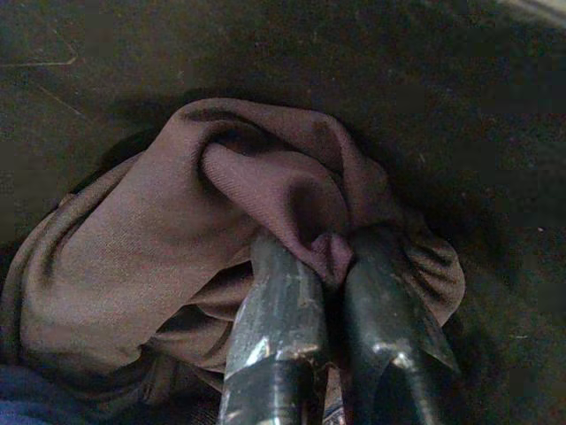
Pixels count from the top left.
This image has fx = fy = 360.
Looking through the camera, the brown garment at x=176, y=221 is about 8.7 cm away.
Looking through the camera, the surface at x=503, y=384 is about 12.2 cm away.
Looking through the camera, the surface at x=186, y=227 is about 8.8 cm away.
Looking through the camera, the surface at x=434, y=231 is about 10.5 cm away.
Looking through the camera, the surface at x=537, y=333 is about 10.4 cm away.
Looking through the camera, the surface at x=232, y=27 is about 7.4 cm away.
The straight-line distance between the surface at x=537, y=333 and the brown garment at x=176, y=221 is 10.6 cm.
